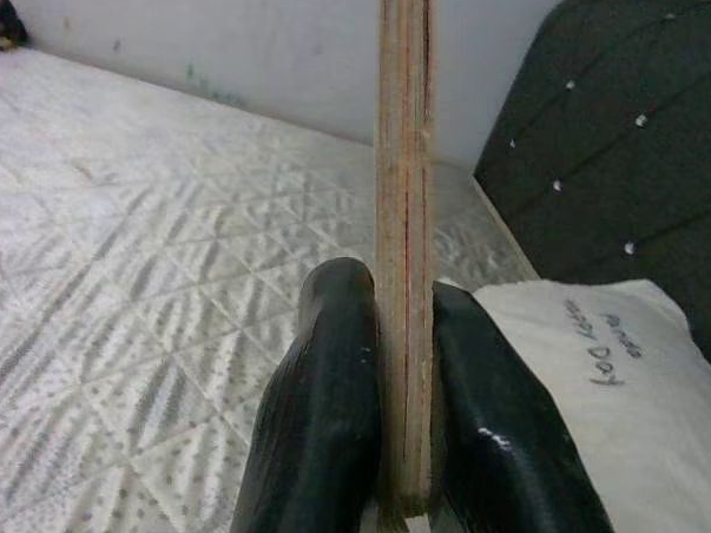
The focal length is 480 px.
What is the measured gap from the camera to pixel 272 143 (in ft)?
3.89

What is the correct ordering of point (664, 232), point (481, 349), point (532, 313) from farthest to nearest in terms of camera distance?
1. point (664, 232)
2. point (532, 313)
3. point (481, 349)

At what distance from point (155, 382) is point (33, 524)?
163 millimetres

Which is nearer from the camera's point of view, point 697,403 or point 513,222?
point 697,403

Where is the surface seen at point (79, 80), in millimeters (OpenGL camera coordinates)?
(-666, 449, -1148)

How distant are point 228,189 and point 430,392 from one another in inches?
35.78

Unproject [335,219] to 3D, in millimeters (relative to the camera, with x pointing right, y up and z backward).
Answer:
(-40, 93, -951)

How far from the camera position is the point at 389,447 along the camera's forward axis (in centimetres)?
7.0

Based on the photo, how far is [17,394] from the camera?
18.36 inches

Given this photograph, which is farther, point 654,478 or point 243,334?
point 243,334

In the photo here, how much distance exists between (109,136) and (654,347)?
100.0cm

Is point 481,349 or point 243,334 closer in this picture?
point 481,349

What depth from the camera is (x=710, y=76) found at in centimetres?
70.4

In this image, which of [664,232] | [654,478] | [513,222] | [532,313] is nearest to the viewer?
[654,478]

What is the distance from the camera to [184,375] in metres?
0.54

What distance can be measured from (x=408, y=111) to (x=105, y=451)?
18.98 inches

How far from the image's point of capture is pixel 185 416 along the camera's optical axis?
500 millimetres

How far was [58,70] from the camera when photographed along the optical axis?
1159mm

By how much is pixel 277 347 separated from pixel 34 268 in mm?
323

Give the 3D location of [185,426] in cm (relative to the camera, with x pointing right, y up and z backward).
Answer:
(-17.4, -16.3, -49.1)

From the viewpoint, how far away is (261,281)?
72.2cm

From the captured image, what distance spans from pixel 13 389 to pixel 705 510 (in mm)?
625

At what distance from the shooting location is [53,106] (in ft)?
3.25
